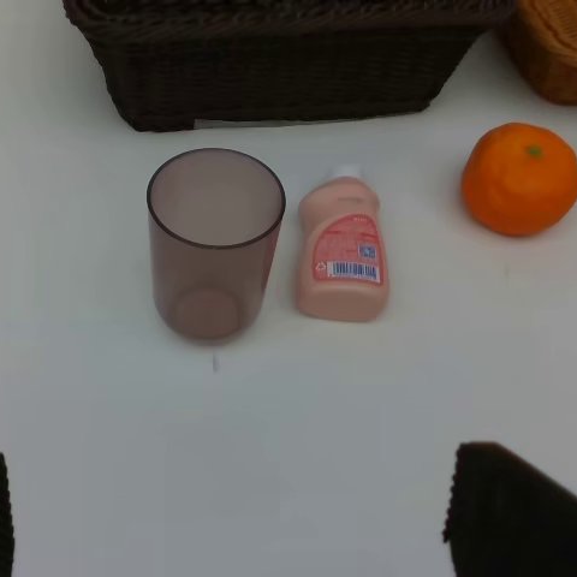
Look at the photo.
how much further forward from the gripper tips to the mauve cup
(Unit: meters) Just the number.
Answer: 0.262
How far off are the gripper fingertips from the pink bottle (meters)? Just the number.
Answer: 0.303
